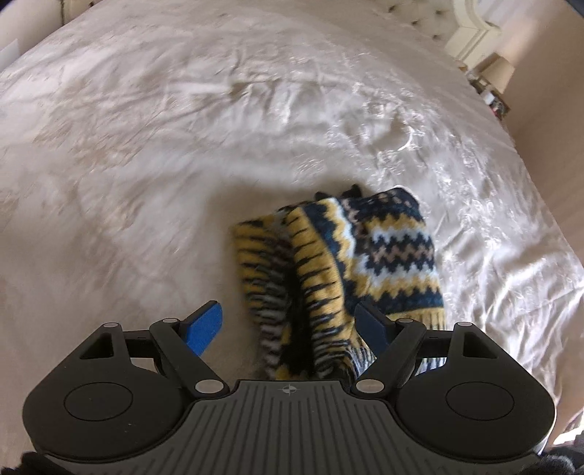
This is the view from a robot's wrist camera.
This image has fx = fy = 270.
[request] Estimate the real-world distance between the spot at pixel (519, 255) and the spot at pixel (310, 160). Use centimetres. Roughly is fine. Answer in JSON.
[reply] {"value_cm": 56}
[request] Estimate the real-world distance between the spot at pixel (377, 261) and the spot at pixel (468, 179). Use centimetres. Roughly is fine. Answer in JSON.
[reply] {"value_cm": 44}
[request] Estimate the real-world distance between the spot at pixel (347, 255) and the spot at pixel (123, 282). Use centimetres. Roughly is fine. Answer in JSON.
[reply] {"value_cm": 19}
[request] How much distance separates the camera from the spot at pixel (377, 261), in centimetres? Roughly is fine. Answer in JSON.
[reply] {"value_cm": 25}
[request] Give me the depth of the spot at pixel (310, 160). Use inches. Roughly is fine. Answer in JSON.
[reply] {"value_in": 13}
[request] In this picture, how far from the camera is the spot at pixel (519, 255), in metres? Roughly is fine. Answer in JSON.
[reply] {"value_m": 0.47}
